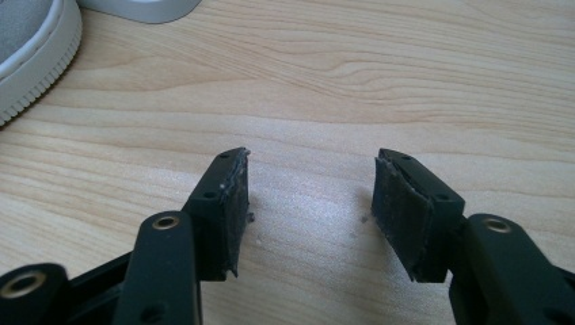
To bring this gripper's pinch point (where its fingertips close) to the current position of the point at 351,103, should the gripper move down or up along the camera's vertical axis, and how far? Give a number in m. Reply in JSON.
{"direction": "up", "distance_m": 0.033}

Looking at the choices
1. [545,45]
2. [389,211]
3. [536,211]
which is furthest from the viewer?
[545,45]

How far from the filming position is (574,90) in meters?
0.138

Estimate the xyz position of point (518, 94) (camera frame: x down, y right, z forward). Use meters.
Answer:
(-0.032, 0.108, 0.137)

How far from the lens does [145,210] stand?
0.108 m

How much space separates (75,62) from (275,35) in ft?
0.333

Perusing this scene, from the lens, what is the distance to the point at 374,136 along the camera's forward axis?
0.124 m

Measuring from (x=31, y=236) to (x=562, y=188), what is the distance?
19.6 centimetres

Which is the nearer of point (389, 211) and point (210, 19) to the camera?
point (389, 211)

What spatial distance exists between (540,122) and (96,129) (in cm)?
19.3

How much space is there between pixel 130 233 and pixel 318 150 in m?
0.076

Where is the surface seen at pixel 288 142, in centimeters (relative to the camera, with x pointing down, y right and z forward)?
(-0.8, 0.0, 12.3)

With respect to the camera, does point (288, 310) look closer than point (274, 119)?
Yes

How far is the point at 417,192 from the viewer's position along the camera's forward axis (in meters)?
0.072

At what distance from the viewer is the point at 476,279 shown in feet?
0.197

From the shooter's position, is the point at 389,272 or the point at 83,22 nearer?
the point at 389,272

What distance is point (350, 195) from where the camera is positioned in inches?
4.37

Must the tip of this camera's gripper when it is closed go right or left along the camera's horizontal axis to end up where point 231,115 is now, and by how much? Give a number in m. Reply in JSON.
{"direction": "left", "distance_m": 0.033}

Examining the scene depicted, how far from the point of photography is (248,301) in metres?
0.093

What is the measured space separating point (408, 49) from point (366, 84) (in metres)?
0.036

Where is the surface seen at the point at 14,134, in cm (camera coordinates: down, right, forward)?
(-1.2, -11.5, 12.4)

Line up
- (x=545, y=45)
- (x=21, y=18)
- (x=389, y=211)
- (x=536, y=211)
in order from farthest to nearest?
(x=545, y=45)
(x=21, y=18)
(x=536, y=211)
(x=389, y=211)

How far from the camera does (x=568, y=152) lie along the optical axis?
0.121 m

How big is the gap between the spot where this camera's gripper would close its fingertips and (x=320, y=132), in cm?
2.4

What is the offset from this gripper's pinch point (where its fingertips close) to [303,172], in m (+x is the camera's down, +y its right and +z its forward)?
(-0.002, -0.003, 0.003)

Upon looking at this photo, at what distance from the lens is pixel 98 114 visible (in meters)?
0.129

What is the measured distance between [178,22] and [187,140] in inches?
3.15
